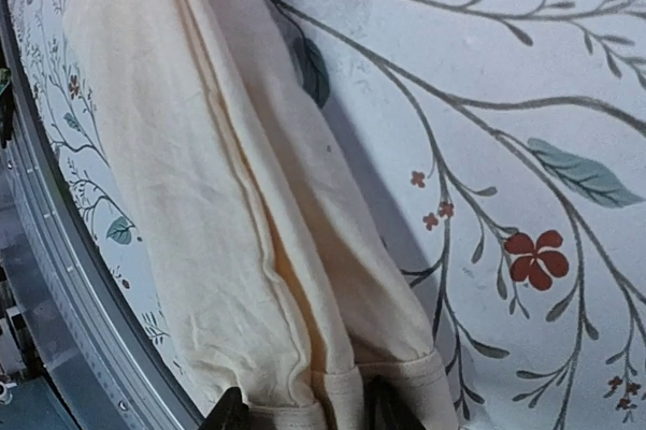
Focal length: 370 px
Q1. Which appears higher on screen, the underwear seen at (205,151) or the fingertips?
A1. the underwear seen at (205,151)

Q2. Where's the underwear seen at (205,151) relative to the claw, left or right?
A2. left

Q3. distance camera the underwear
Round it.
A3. 9 cm

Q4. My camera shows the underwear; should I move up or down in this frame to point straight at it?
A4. up

